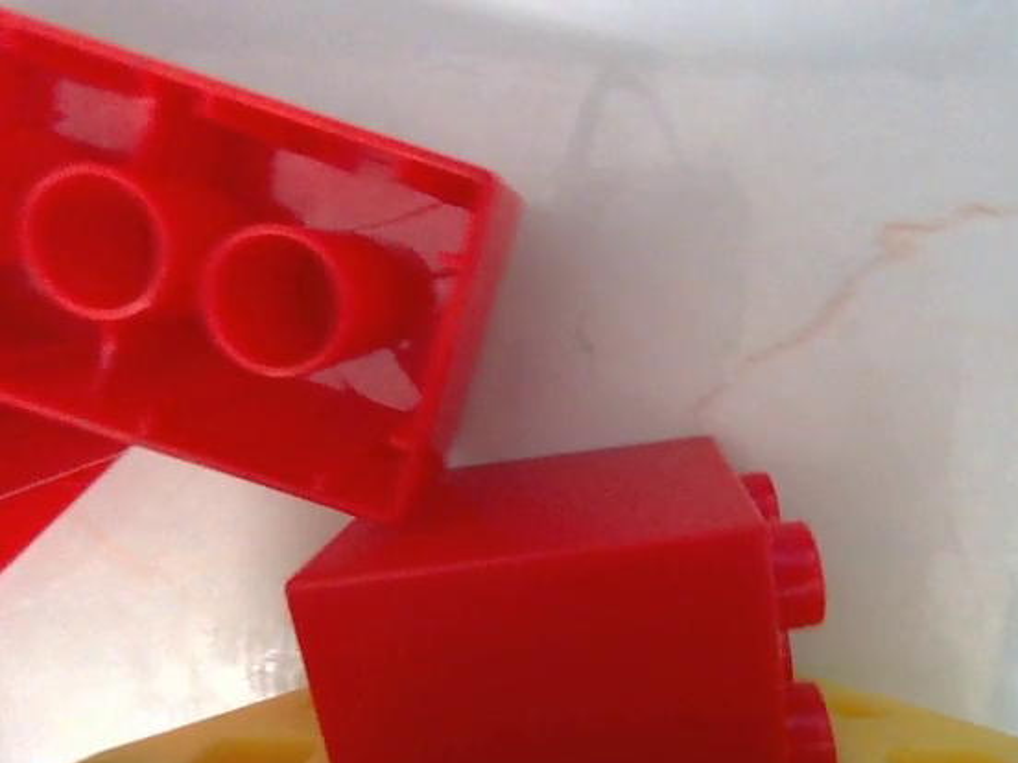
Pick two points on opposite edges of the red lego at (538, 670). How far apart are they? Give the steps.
Actual size: about 3.9 cm
Opposite edges: (311, 692), (787, 648)
Size in pixels = sqrt((787 - 311)^2 + (692 - 648)^2) = 478 px
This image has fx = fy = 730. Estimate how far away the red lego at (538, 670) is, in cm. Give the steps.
Depth = focal length * actual size / size in pixels = 730 * 3.9 / 478 = 6.0 cm
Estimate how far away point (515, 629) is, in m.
0.057
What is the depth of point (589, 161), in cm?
7.8
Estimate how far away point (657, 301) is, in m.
0.081
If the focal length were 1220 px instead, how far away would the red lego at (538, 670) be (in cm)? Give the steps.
Depth = focal length * actual size / size in pixels = 1220 * 3.9 / 478 = 10.0 cm
